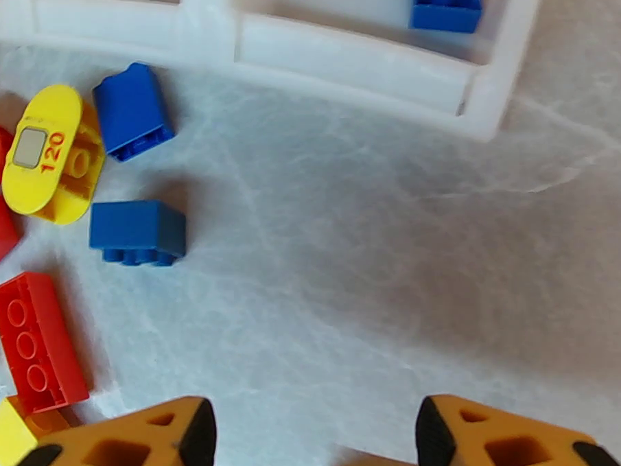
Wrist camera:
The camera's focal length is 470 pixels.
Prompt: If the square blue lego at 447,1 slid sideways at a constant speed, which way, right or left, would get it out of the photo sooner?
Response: right

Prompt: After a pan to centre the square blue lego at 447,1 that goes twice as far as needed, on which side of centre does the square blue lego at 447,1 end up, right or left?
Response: left

